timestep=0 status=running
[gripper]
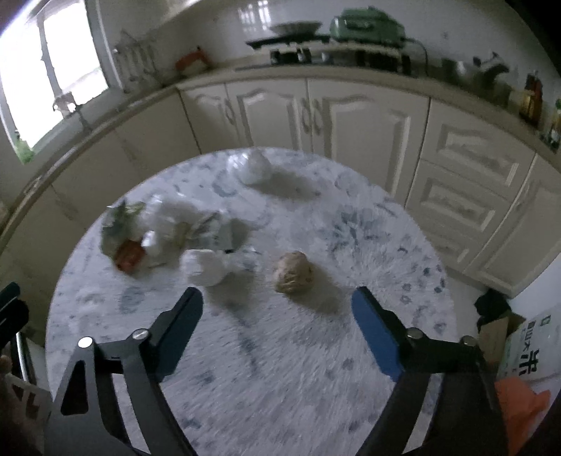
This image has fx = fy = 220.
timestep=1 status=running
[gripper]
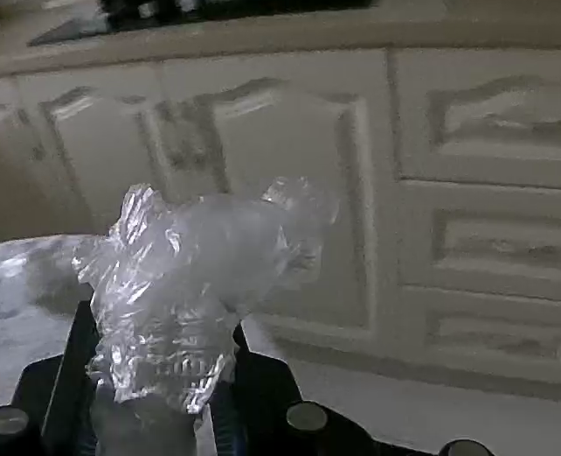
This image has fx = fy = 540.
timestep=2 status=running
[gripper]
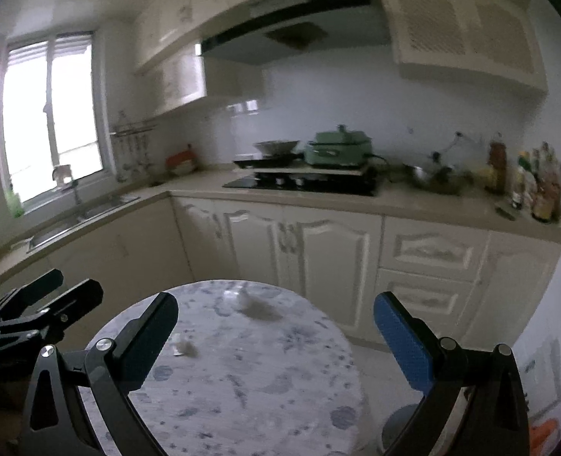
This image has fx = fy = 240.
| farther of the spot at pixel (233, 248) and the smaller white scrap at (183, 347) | spot at pixel (233, 248) |
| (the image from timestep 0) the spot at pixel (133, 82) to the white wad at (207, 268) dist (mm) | 1754 |
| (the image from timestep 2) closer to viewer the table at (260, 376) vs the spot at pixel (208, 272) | table at (260, 376) |
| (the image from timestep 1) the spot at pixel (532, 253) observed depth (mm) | 851 |
